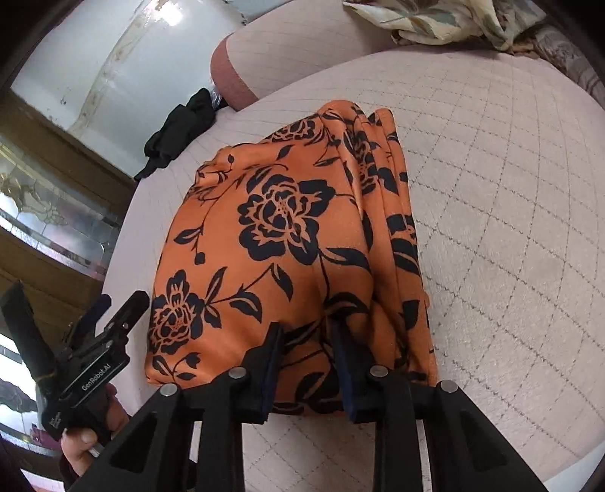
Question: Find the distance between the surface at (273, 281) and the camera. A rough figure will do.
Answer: Estimated at 13cm.

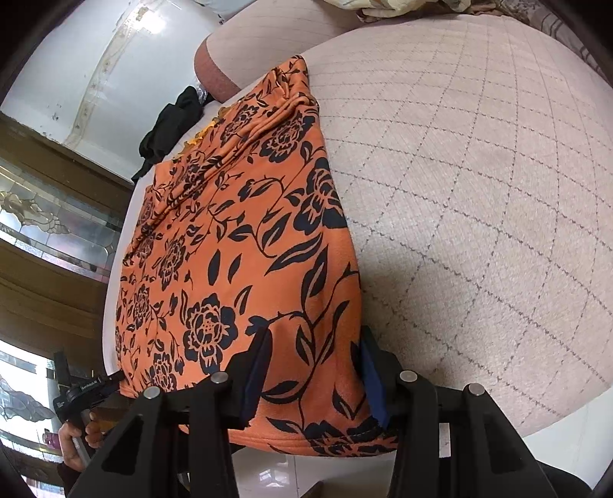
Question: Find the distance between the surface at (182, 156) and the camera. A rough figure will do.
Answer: Estimated at 37cm.

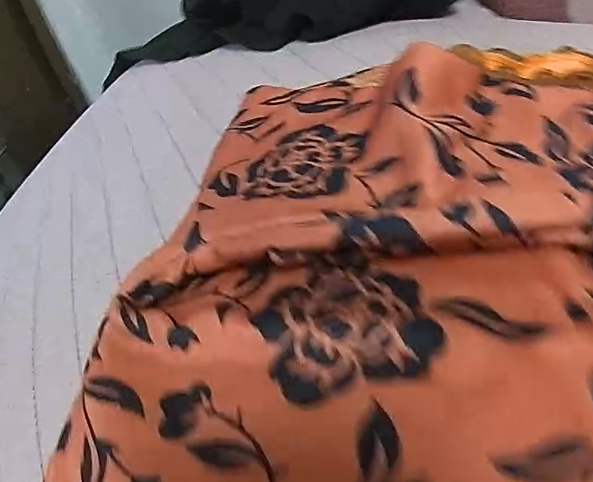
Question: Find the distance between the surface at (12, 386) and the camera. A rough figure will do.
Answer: Estimated at 24cm.

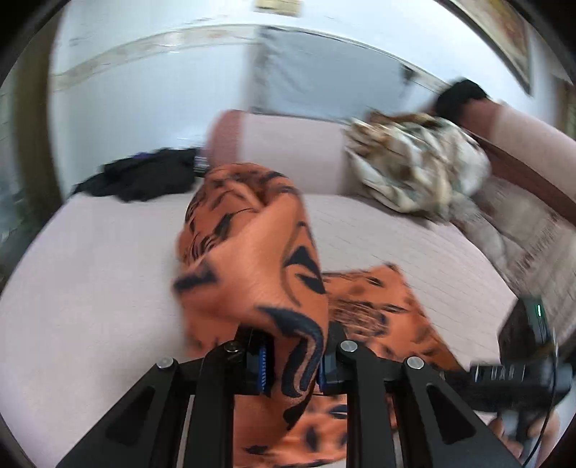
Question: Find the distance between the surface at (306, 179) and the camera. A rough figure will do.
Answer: Estimated at 61cm.

